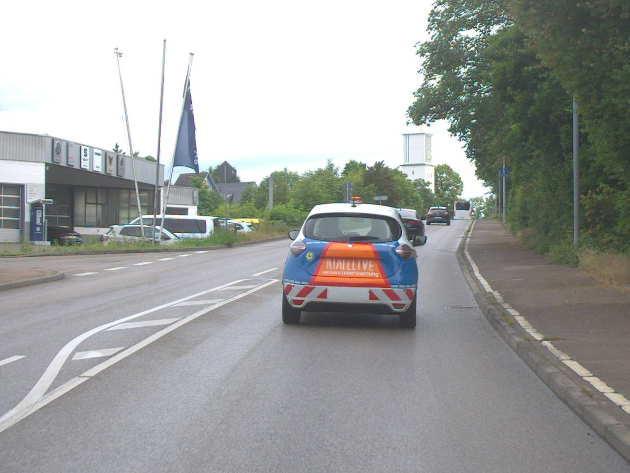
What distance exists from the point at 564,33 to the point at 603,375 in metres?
11.5

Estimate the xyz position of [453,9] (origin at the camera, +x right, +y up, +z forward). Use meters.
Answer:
(4.91, 8.03, 52.76)

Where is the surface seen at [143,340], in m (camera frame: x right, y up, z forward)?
(-1.87, -1.13, 16.15)

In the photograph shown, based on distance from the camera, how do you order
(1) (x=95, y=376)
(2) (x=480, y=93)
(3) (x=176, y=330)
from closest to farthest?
1. (1) (x=95, y=376)
2. (3) (x=176, y=330)
3. (2) (x=480, y=93)

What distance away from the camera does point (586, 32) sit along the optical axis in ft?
73.6

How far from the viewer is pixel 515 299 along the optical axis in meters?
23.1

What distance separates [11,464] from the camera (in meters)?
8.78

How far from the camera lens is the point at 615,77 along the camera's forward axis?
75.2 feet

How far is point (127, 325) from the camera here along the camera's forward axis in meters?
17.8

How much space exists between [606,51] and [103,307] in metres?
8.30

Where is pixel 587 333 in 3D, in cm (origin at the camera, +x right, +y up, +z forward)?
(308, -109, 1672)

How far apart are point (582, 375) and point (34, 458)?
5.70 meters

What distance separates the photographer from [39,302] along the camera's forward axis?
2171 centimetres

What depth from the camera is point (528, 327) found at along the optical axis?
17.9m

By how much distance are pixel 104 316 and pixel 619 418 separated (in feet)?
33.1

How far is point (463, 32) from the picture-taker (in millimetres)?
47626

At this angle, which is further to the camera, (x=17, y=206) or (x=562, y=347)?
(x=17, y=206)

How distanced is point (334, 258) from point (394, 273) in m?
0.75

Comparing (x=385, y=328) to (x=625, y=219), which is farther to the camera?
(x=625, y=219)

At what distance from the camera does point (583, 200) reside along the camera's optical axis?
37.6 metres

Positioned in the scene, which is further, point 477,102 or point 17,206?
point 17,206

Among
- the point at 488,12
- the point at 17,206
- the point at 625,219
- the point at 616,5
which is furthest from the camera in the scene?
the point at 17,206

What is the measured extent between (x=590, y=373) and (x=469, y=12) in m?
36.9
